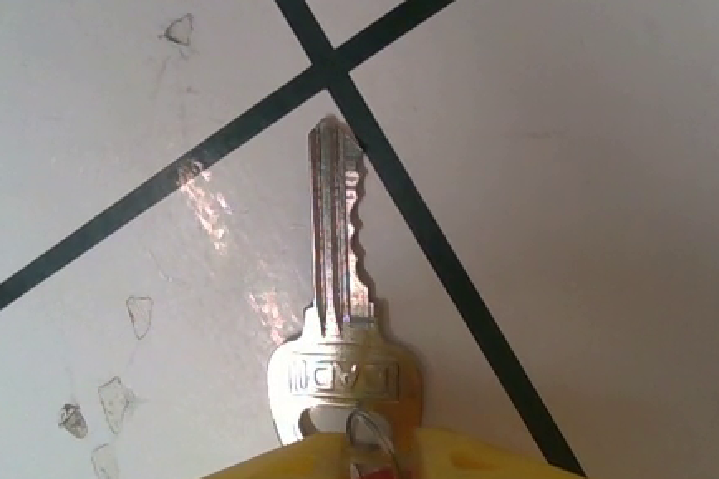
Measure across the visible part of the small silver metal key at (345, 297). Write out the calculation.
Actual size: about 4.5 cm
Endpoints: (345, 126), (345, 418)
Size in pixels = 418 - 126 = 292 px
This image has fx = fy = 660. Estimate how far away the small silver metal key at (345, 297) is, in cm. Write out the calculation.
Distance from the camera = focal length * actual size / size in pixels = 660 * 4.5 / 292 = 10.2 cm
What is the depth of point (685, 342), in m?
0.090
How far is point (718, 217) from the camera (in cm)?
8.6
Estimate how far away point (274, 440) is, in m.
0.107
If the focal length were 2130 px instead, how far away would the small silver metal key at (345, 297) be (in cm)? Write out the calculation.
Distance from the camera = focal length * actual size / size in pixels = 2130 * 4.5 / 292 = 32.8 cm
